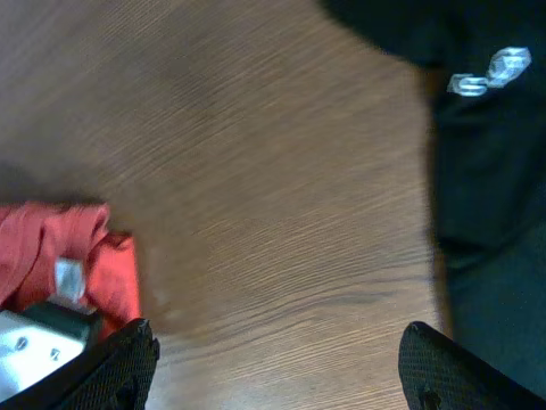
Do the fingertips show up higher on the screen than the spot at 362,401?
yes
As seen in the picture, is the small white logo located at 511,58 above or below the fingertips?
above
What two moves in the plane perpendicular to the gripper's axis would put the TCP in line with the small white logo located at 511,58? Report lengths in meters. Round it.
right 0.14 meters and up 0.06 meters
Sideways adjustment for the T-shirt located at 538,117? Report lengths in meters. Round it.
right 0.16 meters
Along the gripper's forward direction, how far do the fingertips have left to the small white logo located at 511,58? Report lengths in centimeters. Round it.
approx. 16 centimeters
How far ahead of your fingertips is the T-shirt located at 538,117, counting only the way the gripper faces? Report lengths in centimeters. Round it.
approx. 16 centimeters
